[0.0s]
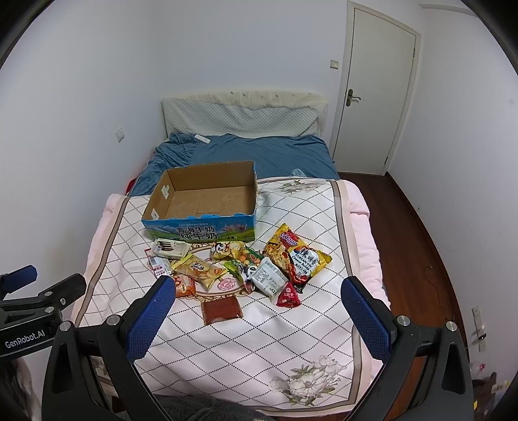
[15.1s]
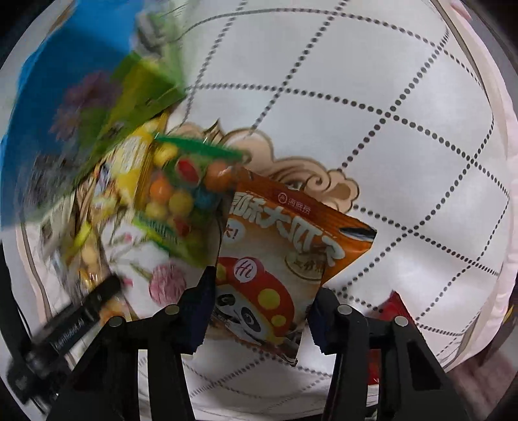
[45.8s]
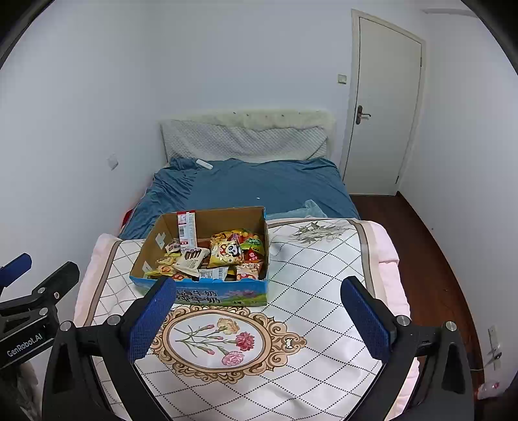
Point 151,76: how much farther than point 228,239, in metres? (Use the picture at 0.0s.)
about 0.61 metres
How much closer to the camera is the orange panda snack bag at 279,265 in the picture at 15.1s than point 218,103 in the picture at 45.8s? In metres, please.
1.40 metres
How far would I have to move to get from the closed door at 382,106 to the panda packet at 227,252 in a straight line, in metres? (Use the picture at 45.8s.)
about 1.93 metres
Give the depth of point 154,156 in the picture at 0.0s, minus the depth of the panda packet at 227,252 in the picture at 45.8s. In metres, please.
0.91 metres
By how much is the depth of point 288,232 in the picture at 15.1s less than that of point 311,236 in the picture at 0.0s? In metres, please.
0.43 metres
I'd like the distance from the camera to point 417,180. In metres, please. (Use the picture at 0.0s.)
about 1.57 metres
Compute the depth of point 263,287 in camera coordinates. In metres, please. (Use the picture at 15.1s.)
about 0.08 metres
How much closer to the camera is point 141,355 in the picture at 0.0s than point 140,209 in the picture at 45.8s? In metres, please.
1.12 metres
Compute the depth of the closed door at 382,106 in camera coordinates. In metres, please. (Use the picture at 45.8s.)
about 1.40 metres
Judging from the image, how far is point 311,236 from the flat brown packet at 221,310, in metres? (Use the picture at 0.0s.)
about 0.29 metres
